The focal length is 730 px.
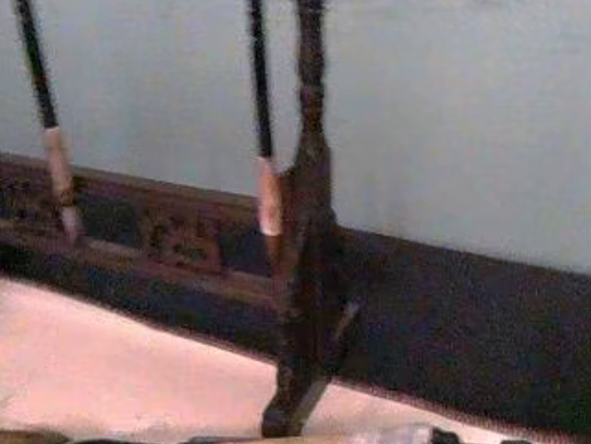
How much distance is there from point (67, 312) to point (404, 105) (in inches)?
9.94

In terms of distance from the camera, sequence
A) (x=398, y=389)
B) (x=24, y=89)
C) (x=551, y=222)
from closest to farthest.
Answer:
(x=398, y=389)
(x=551, y=222)
(x=24, y=89)

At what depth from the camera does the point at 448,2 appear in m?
0.426

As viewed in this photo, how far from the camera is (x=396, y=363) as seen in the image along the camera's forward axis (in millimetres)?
401

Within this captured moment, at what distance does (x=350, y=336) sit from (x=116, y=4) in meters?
0.302

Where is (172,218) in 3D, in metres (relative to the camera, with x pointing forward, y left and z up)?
(0.378, 0.063, 0.002)

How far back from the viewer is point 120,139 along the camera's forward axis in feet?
1.966

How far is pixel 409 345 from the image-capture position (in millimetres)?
414

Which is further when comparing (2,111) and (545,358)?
(2,111)

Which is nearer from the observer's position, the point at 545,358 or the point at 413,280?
the point at 545,358

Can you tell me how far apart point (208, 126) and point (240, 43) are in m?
0.075

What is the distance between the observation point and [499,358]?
1.303ft

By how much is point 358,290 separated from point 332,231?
0.395 ft

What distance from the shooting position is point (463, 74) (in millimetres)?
443

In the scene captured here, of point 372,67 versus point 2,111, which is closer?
point 372,67

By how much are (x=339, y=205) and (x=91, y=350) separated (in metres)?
0.205

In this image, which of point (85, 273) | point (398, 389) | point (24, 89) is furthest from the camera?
point (24, 89)

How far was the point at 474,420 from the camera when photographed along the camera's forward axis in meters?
0.355

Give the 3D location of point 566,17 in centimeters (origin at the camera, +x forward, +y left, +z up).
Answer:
(40.1, -15.1, 11.4)

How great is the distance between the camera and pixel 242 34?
0.500 m

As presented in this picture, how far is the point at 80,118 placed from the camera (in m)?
0.608

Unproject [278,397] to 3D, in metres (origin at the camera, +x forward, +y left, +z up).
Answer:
(0.349, 0.008, -0.085)

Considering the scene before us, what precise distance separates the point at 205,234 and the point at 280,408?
3.77 inches
